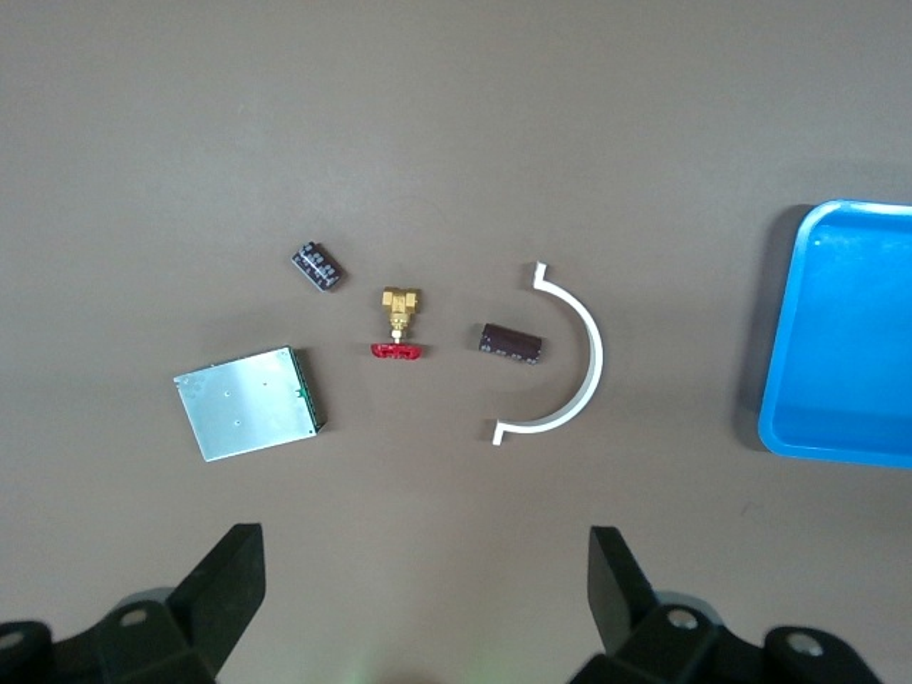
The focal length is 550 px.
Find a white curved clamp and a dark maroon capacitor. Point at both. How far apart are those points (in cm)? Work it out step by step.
White curved clamp: at (552, 421), depth ≈ 58.5 cm
Dark maroon capacitor: at (517, 345), depth ≈ 57.2 cm
Difference across the image ≈ 8.8 cm
Depth difference = 58.5 - 57.2 = 1.3 cm
Total distance = sqrt(difference across the image^2 + depth difference^2) = sqrt(8.8^2 + 1.3^2) = 8.9 cm
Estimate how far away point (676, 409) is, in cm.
60.4
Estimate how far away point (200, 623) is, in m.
0.12
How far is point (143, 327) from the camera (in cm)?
60.5
